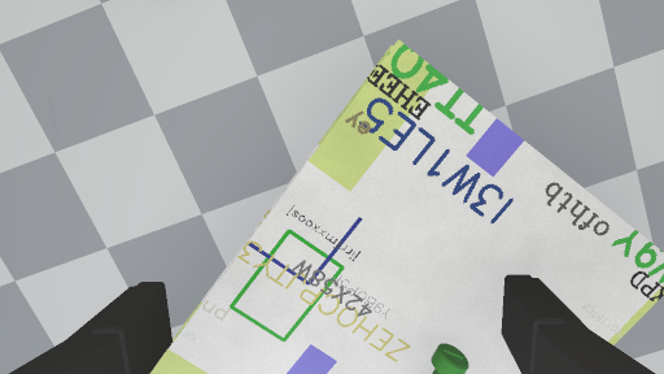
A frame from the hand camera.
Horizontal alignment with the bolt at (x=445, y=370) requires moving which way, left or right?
right
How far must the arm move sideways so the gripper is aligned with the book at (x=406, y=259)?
right 2.2 centimetres
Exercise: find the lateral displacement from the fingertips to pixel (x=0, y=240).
left 13.5 centimetres
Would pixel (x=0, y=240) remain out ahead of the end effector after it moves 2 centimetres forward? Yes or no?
yes
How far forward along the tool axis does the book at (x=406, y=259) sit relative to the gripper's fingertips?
0.9 centimetres
